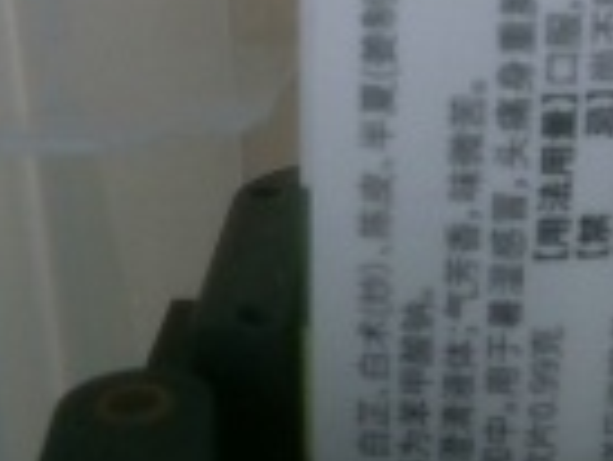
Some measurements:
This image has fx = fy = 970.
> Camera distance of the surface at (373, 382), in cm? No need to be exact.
about 7 cm
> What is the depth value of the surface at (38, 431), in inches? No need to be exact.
about 8 in
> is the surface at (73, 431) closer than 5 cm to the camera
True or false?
false
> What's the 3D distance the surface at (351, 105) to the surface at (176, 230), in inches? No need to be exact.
about 5 in
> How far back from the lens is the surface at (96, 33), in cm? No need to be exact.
about 17 cm
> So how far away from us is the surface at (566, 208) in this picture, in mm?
about 63 mm
